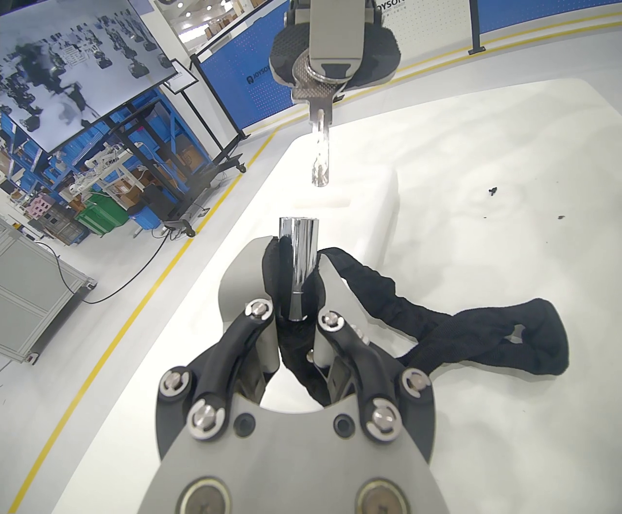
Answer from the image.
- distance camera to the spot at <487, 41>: 6.3 ft
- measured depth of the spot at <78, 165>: 10.3 ft
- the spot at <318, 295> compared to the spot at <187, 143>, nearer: The spot at <318, 295>
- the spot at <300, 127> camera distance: 8.9 ft
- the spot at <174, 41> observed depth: 8.7 ft
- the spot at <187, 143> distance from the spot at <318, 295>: 11.4 ft
